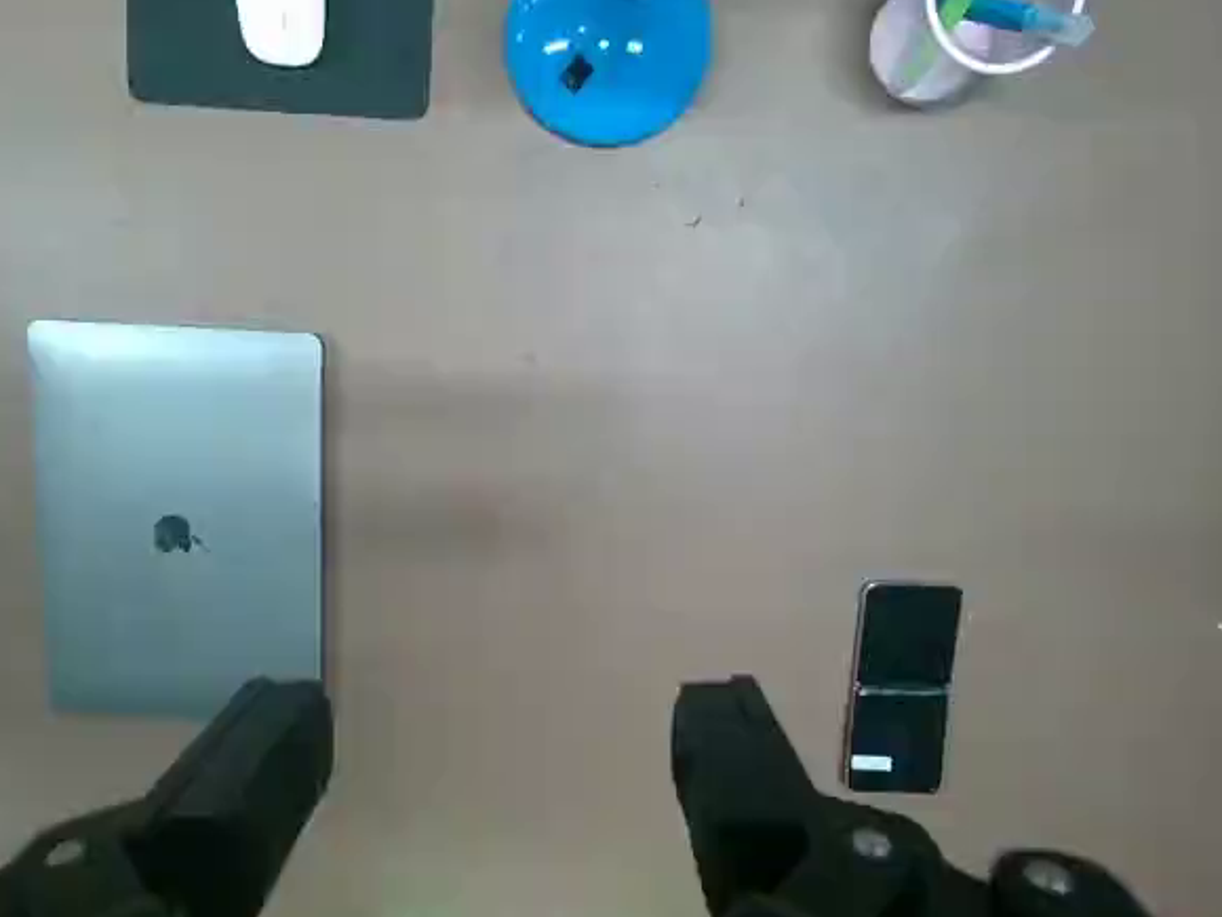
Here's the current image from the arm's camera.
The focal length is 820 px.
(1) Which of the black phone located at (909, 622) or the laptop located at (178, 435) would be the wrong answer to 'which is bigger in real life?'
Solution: the black phone
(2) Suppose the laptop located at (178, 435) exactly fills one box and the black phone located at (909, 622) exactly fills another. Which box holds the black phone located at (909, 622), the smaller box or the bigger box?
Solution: the smaller box
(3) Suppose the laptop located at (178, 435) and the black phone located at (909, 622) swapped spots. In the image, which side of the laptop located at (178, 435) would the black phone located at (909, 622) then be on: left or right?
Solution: left
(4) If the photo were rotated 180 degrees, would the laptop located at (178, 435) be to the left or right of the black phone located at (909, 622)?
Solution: right
